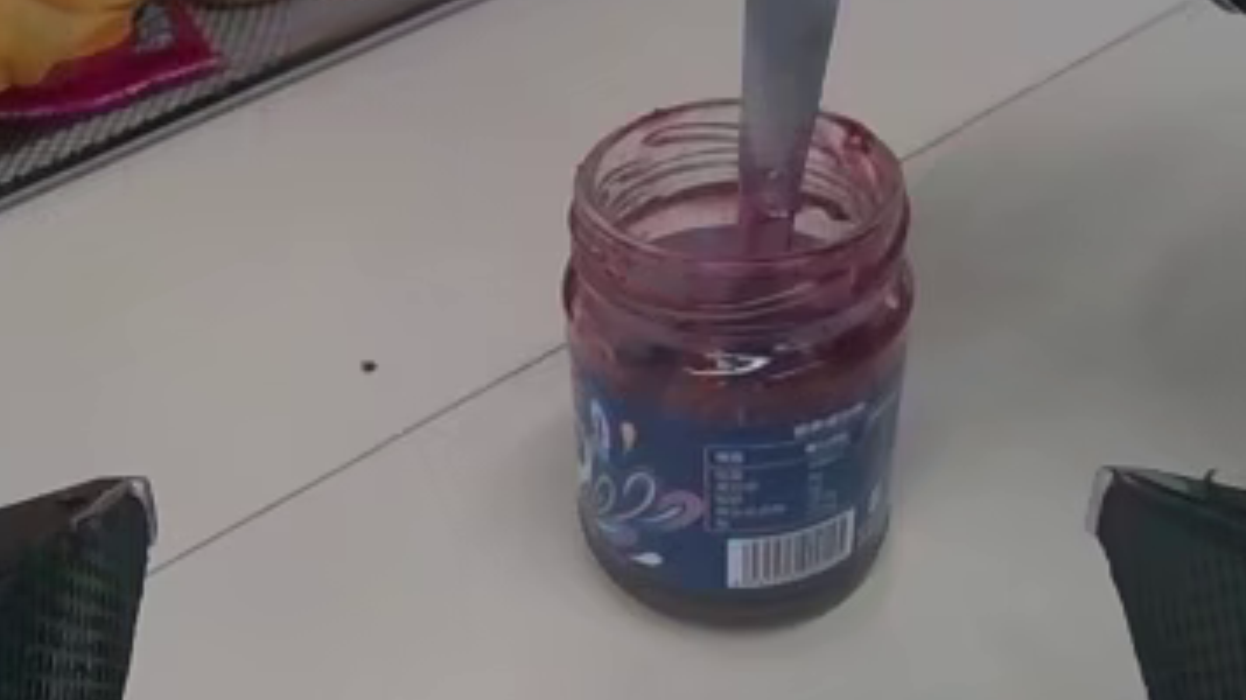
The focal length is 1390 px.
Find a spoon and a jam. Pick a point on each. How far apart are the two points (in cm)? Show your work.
Spoon: pixel (778, 78), depth ≈ 22.3 cm
Jam: pixel (743, 369), depth ≈ 21.0 cm
Gap across the image ≈ 4.8 cm
Depth gap = 22.3 - 21.0 = 1.3 cm
Straight-line distance = √(gap across the image² + depth gap²) = √(4.8² + 1.3²) = 5.0 cm
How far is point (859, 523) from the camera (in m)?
0.24
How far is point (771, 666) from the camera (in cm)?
24.3
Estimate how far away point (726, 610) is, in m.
0.24
